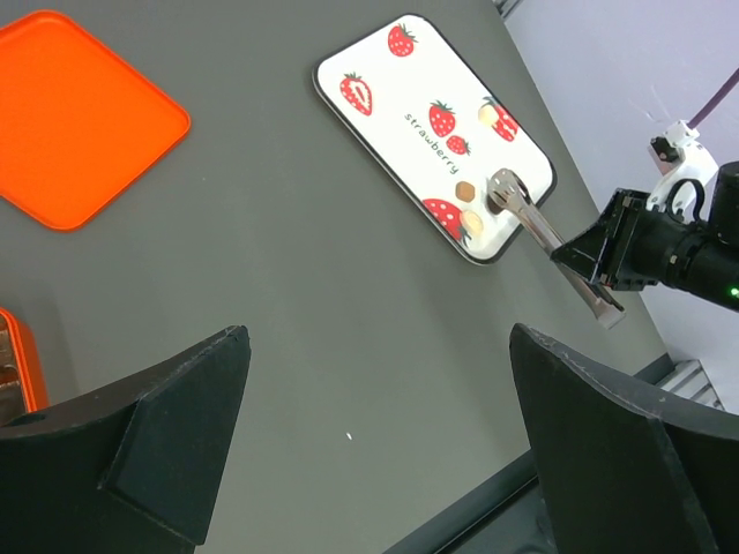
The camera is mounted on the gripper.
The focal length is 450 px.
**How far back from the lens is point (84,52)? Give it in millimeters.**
469

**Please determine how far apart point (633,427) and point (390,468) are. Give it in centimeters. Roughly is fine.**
44

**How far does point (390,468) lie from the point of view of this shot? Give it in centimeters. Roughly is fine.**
48

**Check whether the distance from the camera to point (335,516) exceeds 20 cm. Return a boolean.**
True

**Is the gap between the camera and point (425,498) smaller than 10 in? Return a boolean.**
False

